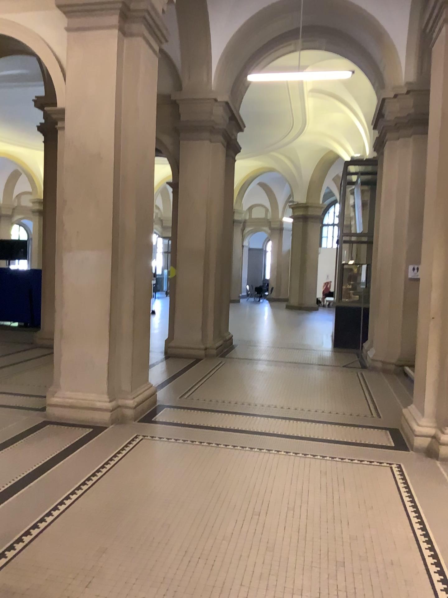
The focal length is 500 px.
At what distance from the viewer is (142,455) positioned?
415 centimetres

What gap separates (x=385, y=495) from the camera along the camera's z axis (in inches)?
142

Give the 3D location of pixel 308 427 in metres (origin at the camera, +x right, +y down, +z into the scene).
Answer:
(0.84, 1.34, 4.94)

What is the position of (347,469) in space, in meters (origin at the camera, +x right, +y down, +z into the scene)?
(1.02, 1.44, 4.05)

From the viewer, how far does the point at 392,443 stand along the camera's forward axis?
4.70 meters

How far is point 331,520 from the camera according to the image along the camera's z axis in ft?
10.5

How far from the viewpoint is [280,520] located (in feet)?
10.4

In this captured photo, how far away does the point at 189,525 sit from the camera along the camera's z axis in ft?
10.0

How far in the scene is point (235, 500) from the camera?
3.42m

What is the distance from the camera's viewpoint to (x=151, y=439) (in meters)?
4.53

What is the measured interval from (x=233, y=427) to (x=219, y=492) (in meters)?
1.37

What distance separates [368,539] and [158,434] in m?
2.24

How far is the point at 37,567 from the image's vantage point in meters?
2.58

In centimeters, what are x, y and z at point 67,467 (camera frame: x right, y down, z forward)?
(-120, 135, 384)
